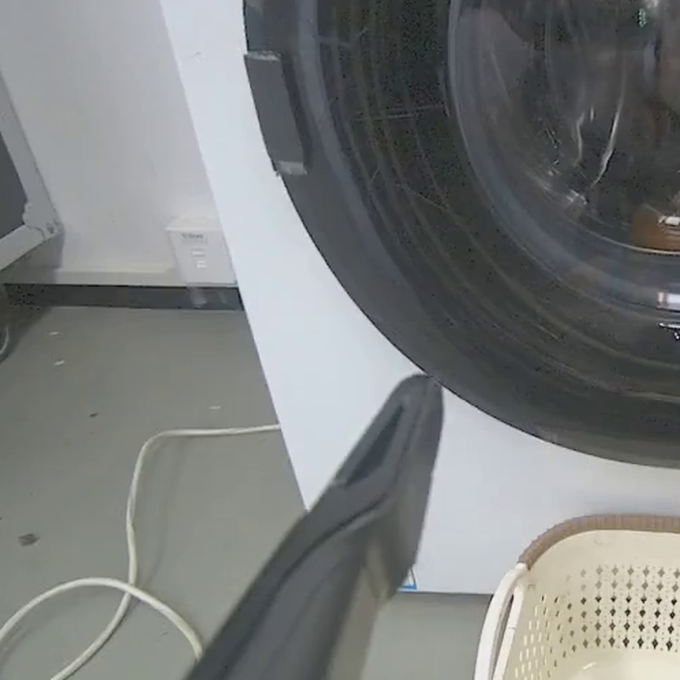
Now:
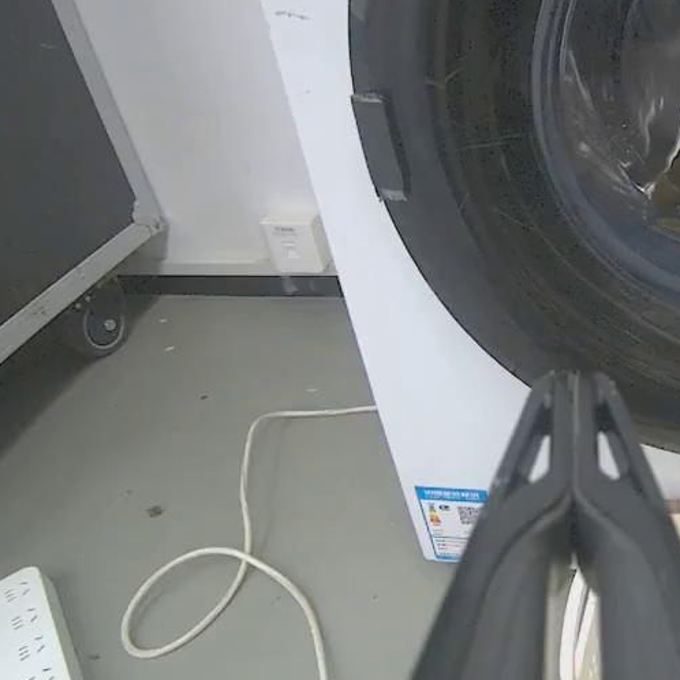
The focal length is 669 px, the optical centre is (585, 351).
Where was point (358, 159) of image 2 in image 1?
[252, 127]
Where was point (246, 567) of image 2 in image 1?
[129, 599]
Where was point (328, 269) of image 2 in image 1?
[233, 275]
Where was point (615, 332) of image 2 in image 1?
[537, 328]
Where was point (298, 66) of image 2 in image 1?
[188, 23]
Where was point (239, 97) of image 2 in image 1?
[146, 94]
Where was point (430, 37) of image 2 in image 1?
out of view
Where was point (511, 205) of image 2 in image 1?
[424, 185]
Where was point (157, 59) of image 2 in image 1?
[57, 50]
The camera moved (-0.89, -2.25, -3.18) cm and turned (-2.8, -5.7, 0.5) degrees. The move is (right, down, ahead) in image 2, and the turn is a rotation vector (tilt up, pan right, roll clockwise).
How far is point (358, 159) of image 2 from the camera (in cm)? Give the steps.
Same point in image 1: (252, 127)
Lens distortion: small
With the camera's turn undone = (252, 127) rotated by (2.8, 5.7, -0.5) degrees = (325, 103)
Shift in y = 103 - 159 = -56 px
Pixels from centre = 103 - 351 = -248 px
Depth = (focal length × move down - pixels from centre × move ahead) / shift = (669 × (-2.25) - (-248) × (-3.18)) / (-56) = (-1505.25 - 788.64) / (-56) = -2293.89 / (-56) = 41.0 cm
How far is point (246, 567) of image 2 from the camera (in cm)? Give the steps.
Same point in image 1: (129, 599)
Lens distortion: too large to triangulate
Estimated depth ≈ 72.1 cm
